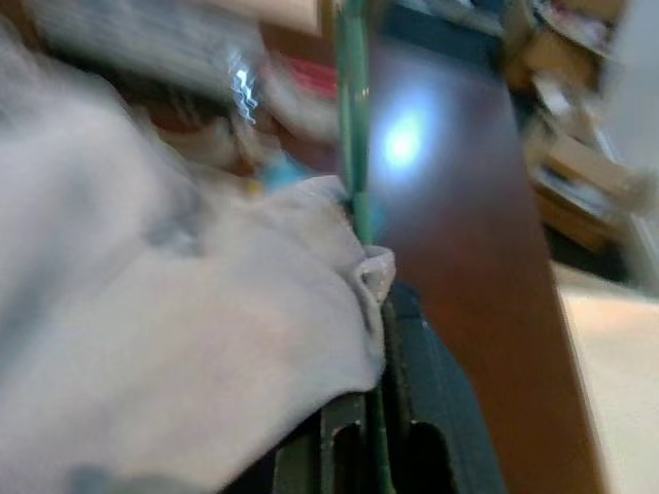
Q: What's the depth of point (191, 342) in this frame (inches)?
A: About 2.6 in
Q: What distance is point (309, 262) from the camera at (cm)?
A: About 7.8 cm
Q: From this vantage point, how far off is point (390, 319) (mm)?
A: About 80 mm
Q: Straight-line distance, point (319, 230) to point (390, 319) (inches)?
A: About 0.9 in
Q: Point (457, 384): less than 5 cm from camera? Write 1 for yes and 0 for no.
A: 0
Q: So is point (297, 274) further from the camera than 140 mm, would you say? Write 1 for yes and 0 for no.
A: 0
